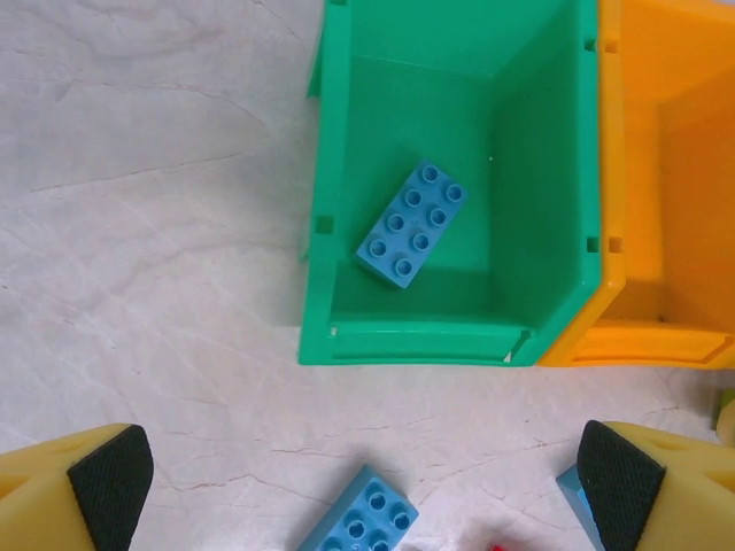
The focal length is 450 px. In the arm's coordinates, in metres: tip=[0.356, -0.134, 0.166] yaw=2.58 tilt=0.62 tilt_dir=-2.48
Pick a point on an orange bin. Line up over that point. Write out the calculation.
Orange bin: at (672, 312)
Going straight down, the gripper lands at: (295, 379)
Offset right in the picture ≈ 0.231 m
Offset up in the picture ≈ 0.034 m
Picture right, in the arm's axes = (cos(yaw), sin(yaw)) = (cos(2.58), sin(2.58)) = (-0.846, 0.533)
Picture up, in the arm's axes = (-sin(yaw), cos(yaw)) = (-0.533, -0.846)
Move = offset right × picture right + offset up × picture up = 0.231 × (-0.846, 0.533) + 0.034 × (-0.533, -0.846) = (-0.214, 0.094) m
New position = tip + move = (0.356, -0.134) + (-0.214, 0.094) = (0.142, -0.040) m
Length of the move = √((-0.214)² + 0.094²) = 0.234 m
Already lined up (within 0.02 m)? 0.234 ≥ 0.02, so no
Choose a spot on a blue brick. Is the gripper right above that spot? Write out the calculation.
Blue brick: at (570, 484)
Going straight down, the gripper lands at: (295, 379)
Offset right in the picture ≈ 0.153 m
Offset up in the picture ≈ -0.063 m
Picture right, in the arm's axes = (cos(yaw), sin(yaw)) = (cos(2.58), sin(2.58)) = (-0.846, 0.533)
Picture up, in the arm's axes = (-sin(yaw), cos(yaw)) = (-0.533, -0.846)
Move = offset right × picture right + offset up × picture up = 0.153 × (-0.846, 0.533) + (-0.063) × (-0.533, -0.846) = (-0.096, 0.135) m
New position = tip + move = (0.356, -0.134) + (-0.096, 0.135) = (0.260, 0.001) m
Length of the move = √((-0.096)² + 0.135²) = 0.166 m
Lined up (within 0.02 m)? 0.166 ≥ 0.02, so no
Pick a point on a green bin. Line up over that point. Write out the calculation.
Green bin: at (476, 86)
Going straight down, the gripper lands at: (295, 379)
Offset right in the picture ≈ 0.103 m
Offset up in the picture ≈ 0.169 m
Picture right, in the arm's axes = (cos(yaw), sin(yaw)) = (cos(2.58), sin(2.58)) = (-0.846, 0.533)
Picture up, in the arm's axes = (-sin(yaw), cos(yaw)) = (-0.533, -0.846)
Move = offset right × picture right + offset up × picture up = 0.103 × (-0.846, 0.533) + 0.169 × (-0.533, -0.846) = (-0.177, -0.088) m
New position = tip + move = (0.356, -0.134) + (-0.177, -0.088) = (0.179, -0.222) m
Length of the move = √((-0.177)² + (-0.088)²) = 0.198 m
Already lined up (within 0.02 m)? 0.198 ≥ 0.02, so no
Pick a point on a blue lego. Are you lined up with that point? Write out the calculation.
Blue lego: at (396, 247)
Going straight down, the gripper lands at: (295, 379)
Offset right in the picture ≈ 0.047 m
Offset up in the picture ≈ 0.066 m
Picture right, in the arm's axes = (cos(yaw), sin(yaw)) = (cos(2.58), sin(2.58)) = (-0.846, 0.533)
Picture up, in the arm's axes = (-sin(yaw), cos(yaw)) = (-0.533, -0.846)
Move = offset right × picture right + offset up × picture up = 0.047 × (-0.846, 0.533) + 0.066 × (-0.533, -0.846) = (-0.075, -0.031) m
New position = tip + move = (0.356, -0.134) + (-0.075, -0.031) = (0.281, -0.165) m
Length of the move = √((-0.075)² + (-0.031)²) = 0.081 m
Lined up (within 0.02 m)? 0.081 ≥ 0.02, so no
